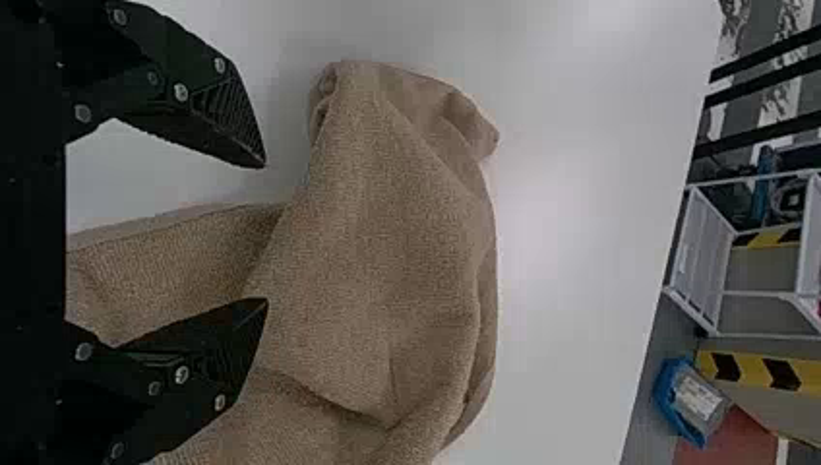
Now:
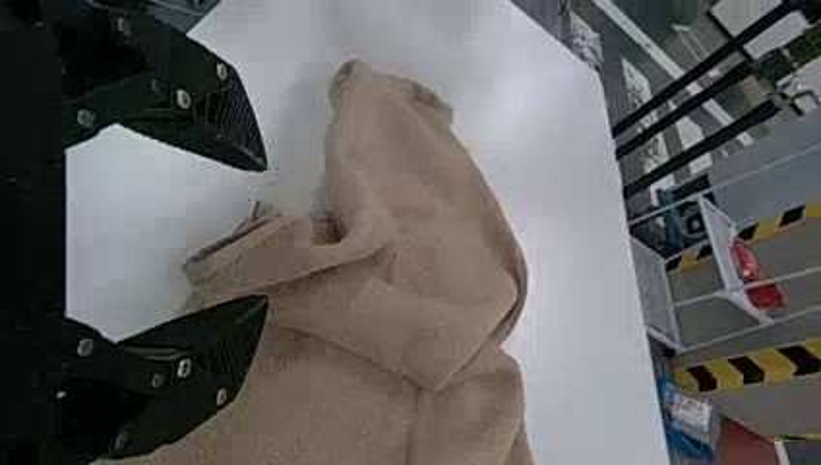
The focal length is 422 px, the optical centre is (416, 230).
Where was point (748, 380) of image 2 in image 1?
[778, 385]
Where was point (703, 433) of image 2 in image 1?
[702, 421]
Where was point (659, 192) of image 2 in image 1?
[764, 150]
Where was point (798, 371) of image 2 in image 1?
out of view
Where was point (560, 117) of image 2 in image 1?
[628, 79]
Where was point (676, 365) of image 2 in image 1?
[702, 348]
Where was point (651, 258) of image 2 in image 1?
[719, 229]
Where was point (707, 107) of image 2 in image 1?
out of view
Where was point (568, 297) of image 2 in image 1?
[527, 370]
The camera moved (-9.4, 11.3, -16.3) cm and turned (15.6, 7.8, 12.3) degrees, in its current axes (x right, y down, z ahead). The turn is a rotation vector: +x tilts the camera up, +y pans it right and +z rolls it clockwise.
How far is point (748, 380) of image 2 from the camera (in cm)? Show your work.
In image 1: (778, 385)
Lens distortion: small
Corrected for the turn = (778, 385) rotated by (-15.6, -7.8, -12.3) degrees = (758, 425)
Disparity in y = 425 − 380 = 45 px
Pixels from centre = 425 − 230 = 195 px
Depth = (focal length × move down − pixels from centre × move ahead) / disparity = (422 × 11.3 − 195 × (-16.3)) / 45 = (4768.6 − (-3178.5)) / 45 = 7947.1 / 45 = 176.6 cm
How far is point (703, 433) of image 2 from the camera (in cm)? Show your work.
In image 1: (702, 421)
Lens distortion: small
Corrected for the turn = (702, 421) rotated by (-15.6, -7.8, -12.3) degrees = (707, 486)
Disparity in y = 486 − 433 = 53 px
Pixels from centre = 486 − 230 = 256 px
Depth = (focal length × move down − pixels from centre × move ahead) / disparity = (422 × 11.3 − 256 × (-16.3)) / 53 = (4768.6 − (-4172.8)) / 53 = 8941.4 / 53 = 168.7 cm
